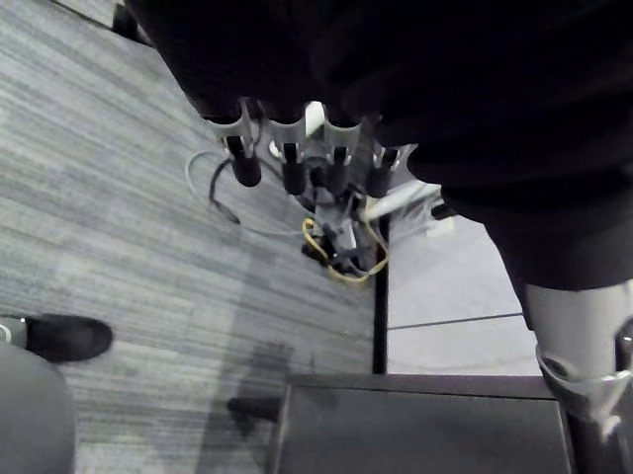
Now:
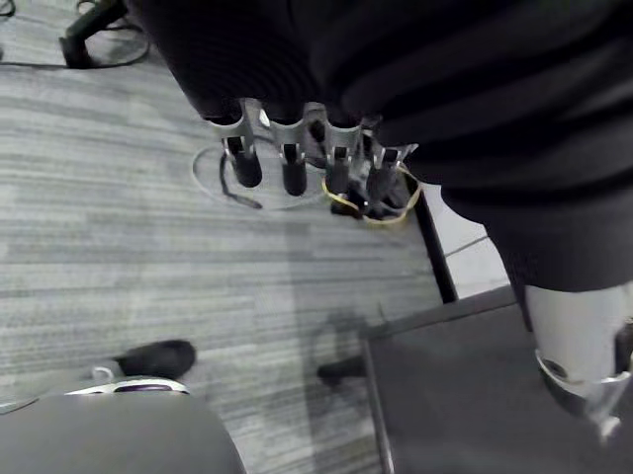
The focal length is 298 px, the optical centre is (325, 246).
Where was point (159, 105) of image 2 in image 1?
[182, 97]
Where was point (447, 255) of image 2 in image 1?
[390, 328]
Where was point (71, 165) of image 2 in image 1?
[73, 115]
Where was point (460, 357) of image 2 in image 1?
[366, 427]
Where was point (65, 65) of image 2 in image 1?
[110, 27]
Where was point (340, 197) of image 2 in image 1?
[315, 240]
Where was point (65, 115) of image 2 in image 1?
[89, 69]
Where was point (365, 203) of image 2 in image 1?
[334, 255]
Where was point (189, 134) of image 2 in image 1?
[199, 133]
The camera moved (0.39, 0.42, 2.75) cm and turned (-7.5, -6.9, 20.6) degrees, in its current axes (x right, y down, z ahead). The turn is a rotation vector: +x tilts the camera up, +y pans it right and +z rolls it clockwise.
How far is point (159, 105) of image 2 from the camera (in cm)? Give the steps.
Match in image 1: (182, 97)
Lens distortion: small
With the camera's turn undone = (182, 97) rotated by (7.5, 6.9, -20.6) degrees = (167, 112)
Parallax in x = 167 − 159 = 8 px, too small to triangulate
Depth ≈ 74.6 cm
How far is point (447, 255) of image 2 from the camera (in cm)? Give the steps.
Match in image 1: (390, 328)
Lens distortion: small
With the camera's turn undone = (390, 328) rotated by (7.5, 6.9, -20.6) degrees = (445, 256)
Parallax in x = 445 − 447 = -2 px, too small to triangulate
Depth ≈ 90.4 cm
